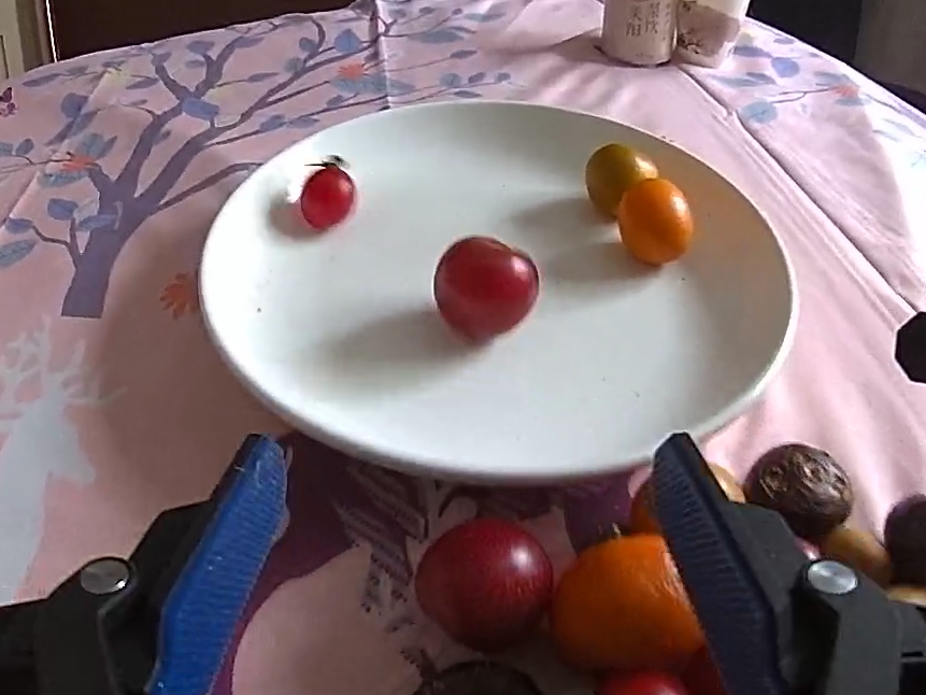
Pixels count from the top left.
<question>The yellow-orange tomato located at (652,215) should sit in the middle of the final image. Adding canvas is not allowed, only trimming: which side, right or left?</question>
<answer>left</answer>
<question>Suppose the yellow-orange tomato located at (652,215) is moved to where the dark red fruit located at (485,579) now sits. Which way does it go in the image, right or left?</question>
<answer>left</answer>
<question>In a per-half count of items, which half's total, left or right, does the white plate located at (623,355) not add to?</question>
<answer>left</answer>
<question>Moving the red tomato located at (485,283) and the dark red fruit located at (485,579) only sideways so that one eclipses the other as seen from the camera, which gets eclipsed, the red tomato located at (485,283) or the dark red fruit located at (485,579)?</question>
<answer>the red tomato</answer>
